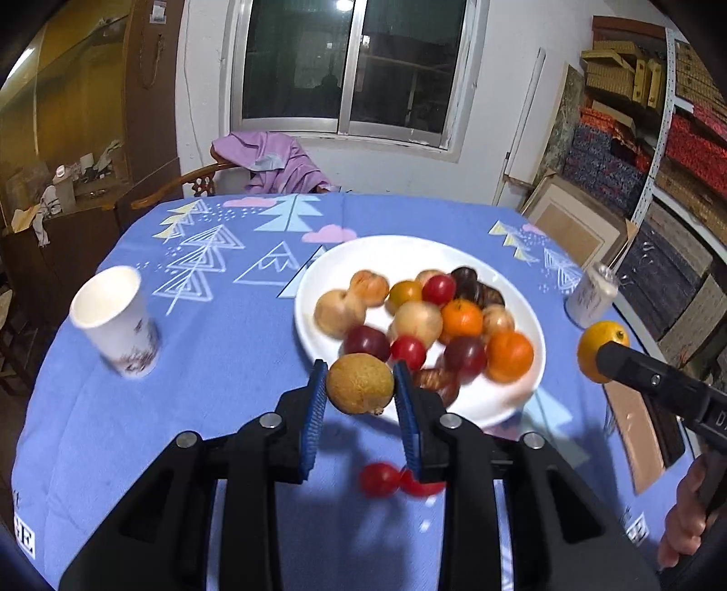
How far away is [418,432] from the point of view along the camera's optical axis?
75mm

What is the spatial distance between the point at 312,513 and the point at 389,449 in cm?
7.5

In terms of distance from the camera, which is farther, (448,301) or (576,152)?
(576,152)

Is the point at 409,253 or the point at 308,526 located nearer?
the point at 308,526

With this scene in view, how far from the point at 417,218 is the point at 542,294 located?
24.8cm

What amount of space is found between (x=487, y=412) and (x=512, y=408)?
20 mm

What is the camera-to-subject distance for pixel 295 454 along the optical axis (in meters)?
0.067

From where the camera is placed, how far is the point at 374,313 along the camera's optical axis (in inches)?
11.18

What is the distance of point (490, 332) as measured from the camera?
0.818 ft

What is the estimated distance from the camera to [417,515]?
5.87 inches

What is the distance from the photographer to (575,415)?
21.3cm

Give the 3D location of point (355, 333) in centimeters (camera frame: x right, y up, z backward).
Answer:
(-0.3, -2.5, -21.4)

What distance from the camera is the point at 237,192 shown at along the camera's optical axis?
3.765 feet

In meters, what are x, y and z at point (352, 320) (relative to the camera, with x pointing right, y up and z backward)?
(-0.006, -0.017, -0.233)

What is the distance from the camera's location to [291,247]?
0.366 meters

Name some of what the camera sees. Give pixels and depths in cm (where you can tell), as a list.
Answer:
- paper cup [116, 323]
- white oval plate [395, 255]: 34.3 cm
- brownish-yellow round fruit [360, 383]: 10.5 cm

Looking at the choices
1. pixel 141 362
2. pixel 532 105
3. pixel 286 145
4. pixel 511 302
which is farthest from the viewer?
pixel 532 105

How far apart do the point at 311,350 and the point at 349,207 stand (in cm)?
32.3
